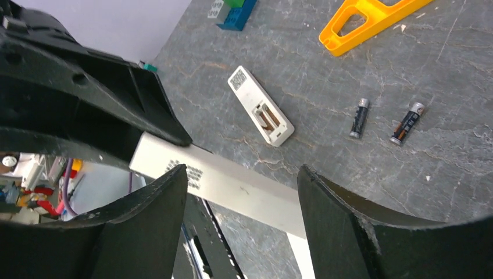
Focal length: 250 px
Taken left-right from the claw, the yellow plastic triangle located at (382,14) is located 14.9 cm to the right.
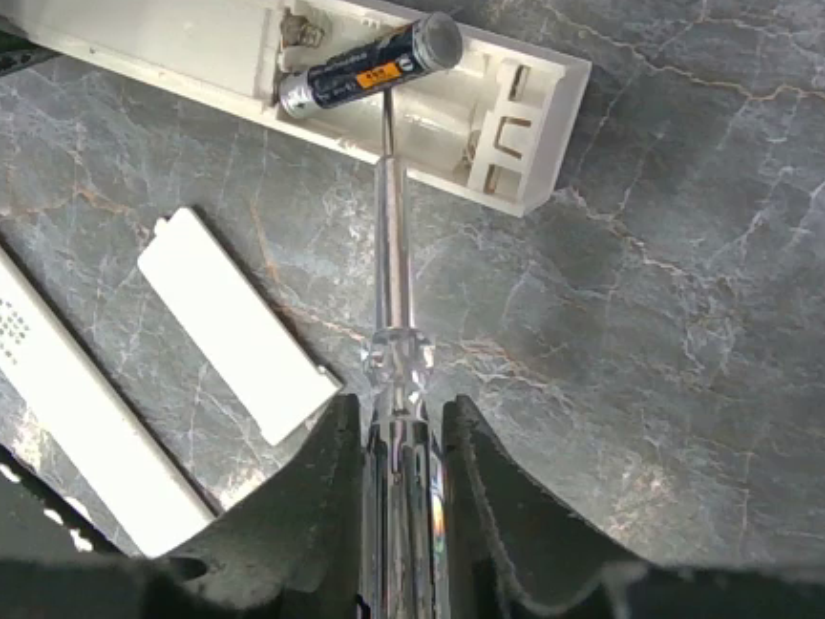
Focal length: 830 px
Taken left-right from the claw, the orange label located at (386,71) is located 0.3 cm to the left.
